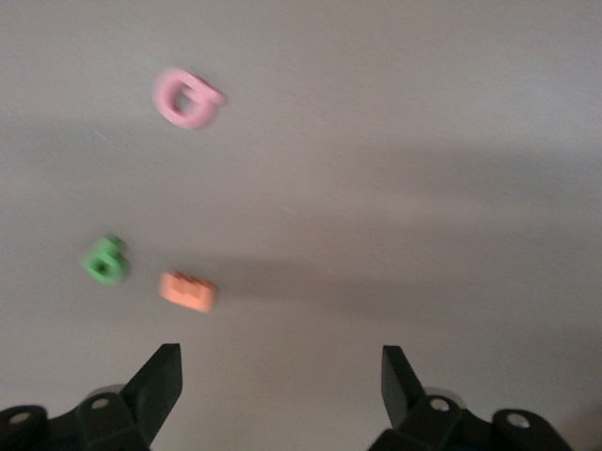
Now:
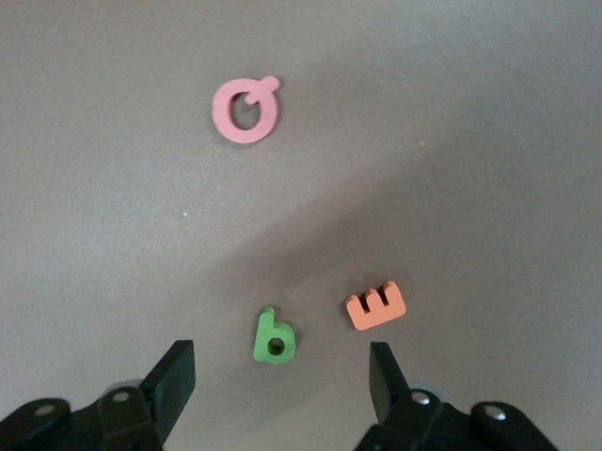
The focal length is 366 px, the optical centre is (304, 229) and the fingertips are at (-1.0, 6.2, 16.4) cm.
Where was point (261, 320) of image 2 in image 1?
[101, 242]
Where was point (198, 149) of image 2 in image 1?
[136, 96]
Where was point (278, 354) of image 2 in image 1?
[100, 274]
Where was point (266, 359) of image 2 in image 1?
[88, 270]
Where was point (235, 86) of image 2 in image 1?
[187, 80]
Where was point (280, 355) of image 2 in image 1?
[101, 275]
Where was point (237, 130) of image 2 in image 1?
[168, 109]
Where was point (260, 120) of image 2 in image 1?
[189, 115]
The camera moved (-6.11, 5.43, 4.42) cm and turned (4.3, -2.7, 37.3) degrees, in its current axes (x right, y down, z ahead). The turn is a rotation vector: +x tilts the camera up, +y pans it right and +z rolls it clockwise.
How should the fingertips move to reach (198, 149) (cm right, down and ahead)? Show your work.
Same point in image 1: (136, 96)
Lens distortion: small
Corrected for the turn = (136, 96) rotated by (-4.3, 2.7, -37.3) degrees = (122, 245)
Disparity in y = 245 - 149 = 96 px
Pixels from centre = 245 - 229 = 16 px
Depth = (focal length * move down - pixels from centre * move ahead) / disparity = (366 * 5.43 - 16 * 4.42) / 96 = (1987.38 - 70.72) / 96 = 1916.66 / 96 = 20.0 cm
Right of the camera = (x - centre x) * depth / focal length = (198 - 304) * 20.0 / 366 = -5.8 cm
Down from the camera = (y - centre y) * depth / focal length = (149 - 229) * 20.0 / 366 = -4.4 cm
From the fingertips = (right, down, depth) - fingertips = (-5.8, -4.4, 20.0) - (-1.0, 6.2, 16.4) = (-4.8, -10.6, 3.6) cm
Is that point where the fingertips would close? no
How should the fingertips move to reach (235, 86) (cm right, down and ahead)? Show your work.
Same point in image 1: (187, 80)
Lens distortion: small
Corrected for the turn = (187, 80) rotated by (-4.3, 2.7, -37.3) degrees = (151, 203)
Disparity in y = 203 - 86 = 117 px
Pixels from centre = 203 - 229 = -26 px
Depth = (focal length * move down - pixels from centre * move ahead) / disparity = (366 * 5.43 - (-26) * 4.42) / 117 = (1987.38 - (-114.92)) / 117 = 2102.3 / 117 = 18.0 cm
Right of the camera = (x - centre x) * depth / focal length = (235 - 304) * 18.0 / 366 = -3.4 cm
Down from the camera = (y - centre y) * depth / focal length = (86 - 229) * 18.0 / 366 = -7.0 cm
From the fingertips = (right, down, depth) - fingertips = (-3.4, -7.0, 18.0) - (-1.0, 6.2, 16.4) = (-2.4, -13.2, 1.6) cm
Is that point where the fingertips would close? no
